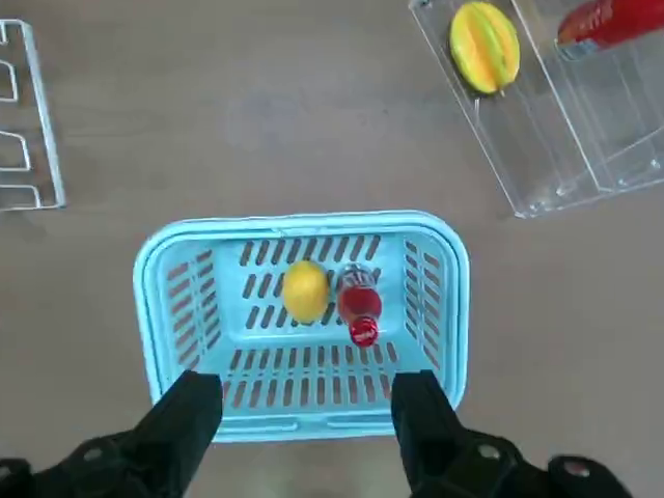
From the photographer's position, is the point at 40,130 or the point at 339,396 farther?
the point at 40,130

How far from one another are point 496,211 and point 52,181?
60.4 cm

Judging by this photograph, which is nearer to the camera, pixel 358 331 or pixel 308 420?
pixel 358 331

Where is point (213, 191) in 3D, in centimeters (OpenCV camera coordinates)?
(-16.5, -8.4, 54.1)

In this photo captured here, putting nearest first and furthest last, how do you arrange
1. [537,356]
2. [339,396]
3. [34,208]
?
[339,396] → [34,208] → [537,356]

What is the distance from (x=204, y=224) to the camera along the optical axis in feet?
1.217

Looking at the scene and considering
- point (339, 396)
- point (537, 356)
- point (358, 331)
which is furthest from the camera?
point (537, 356)

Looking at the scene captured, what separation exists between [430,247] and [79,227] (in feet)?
1.541

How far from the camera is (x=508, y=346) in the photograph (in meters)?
0.597

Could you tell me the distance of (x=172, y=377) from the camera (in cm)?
41.6

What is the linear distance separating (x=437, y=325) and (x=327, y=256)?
0.620 feet

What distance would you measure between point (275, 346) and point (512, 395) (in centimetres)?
37.1

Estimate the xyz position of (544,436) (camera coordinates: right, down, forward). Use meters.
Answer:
(0.332, 0.291, 0.631)

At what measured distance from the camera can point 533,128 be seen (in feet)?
1.736

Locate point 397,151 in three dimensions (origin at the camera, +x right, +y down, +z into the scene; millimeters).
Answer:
(83, -135, 533)

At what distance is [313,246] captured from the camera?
1.832 feet

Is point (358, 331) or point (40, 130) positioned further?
point (40, 130)

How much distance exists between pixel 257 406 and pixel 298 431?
0.058 metres

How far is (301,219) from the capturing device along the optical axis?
37.2 cm

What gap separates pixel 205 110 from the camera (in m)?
0.519

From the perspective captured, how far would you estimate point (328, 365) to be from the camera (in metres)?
0.518

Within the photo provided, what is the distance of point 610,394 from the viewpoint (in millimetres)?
617

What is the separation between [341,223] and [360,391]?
0.694 ft
